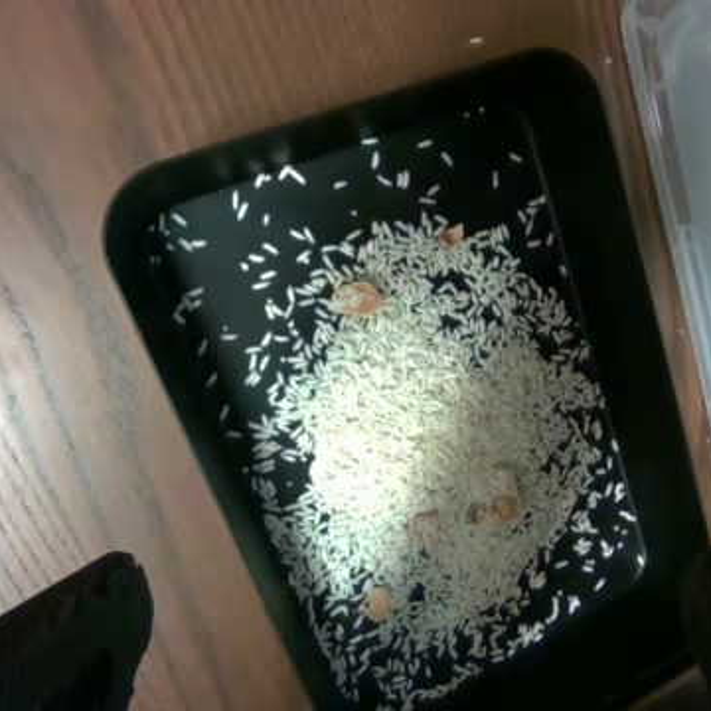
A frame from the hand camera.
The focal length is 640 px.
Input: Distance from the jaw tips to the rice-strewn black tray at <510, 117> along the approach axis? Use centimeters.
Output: That'd be 22cm.
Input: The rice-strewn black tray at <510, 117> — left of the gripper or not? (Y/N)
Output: N
